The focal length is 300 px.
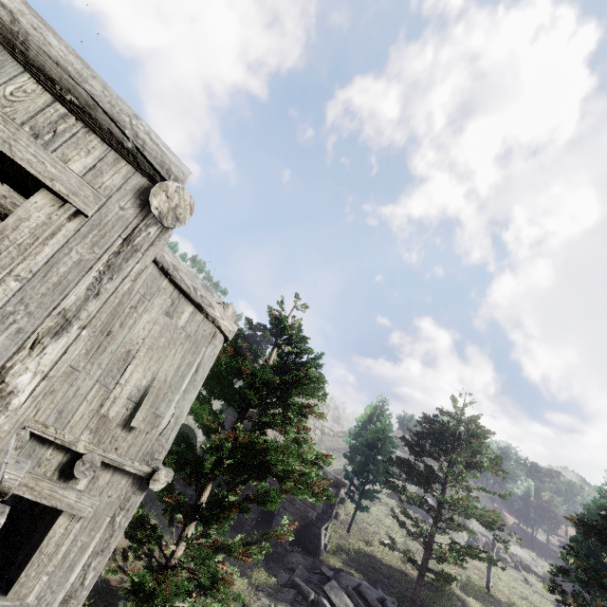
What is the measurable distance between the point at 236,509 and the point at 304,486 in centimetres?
160

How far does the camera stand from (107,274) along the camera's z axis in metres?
2.51

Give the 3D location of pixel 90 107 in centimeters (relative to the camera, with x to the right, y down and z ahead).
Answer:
(-175, -161, 250)

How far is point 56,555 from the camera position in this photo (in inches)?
156

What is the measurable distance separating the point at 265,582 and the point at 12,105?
1801 centimetres

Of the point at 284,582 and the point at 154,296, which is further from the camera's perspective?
the point at 284,582

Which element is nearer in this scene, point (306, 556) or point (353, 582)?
point (353, 582)

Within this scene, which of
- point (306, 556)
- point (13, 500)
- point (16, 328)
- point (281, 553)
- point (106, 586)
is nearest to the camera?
point (16, 328)

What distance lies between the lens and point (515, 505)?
5456cm

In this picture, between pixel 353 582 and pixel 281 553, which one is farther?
pixel 281 553

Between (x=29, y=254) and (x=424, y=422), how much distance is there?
20.5 metres

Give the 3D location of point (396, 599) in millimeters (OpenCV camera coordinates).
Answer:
(4646, 14740, 15094)

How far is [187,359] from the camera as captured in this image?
5234 mm

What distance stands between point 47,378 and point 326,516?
20.7m

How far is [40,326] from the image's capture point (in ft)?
7.25

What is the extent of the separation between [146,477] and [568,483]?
110140 mm

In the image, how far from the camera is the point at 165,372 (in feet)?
16.2

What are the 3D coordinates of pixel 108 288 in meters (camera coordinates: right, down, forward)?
(-1.62, -0.12, 2.52)

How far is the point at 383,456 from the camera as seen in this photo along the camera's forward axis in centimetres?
2447

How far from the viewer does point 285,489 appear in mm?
6504

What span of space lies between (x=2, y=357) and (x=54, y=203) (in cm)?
116

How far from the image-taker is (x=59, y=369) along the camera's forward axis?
230 centimetres

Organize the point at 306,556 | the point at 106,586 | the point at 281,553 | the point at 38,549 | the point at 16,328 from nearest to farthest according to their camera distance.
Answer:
the point at 16,328 → the point at 38,549 → the point at 106,586 → the point at 281,553 → the point at 306,556
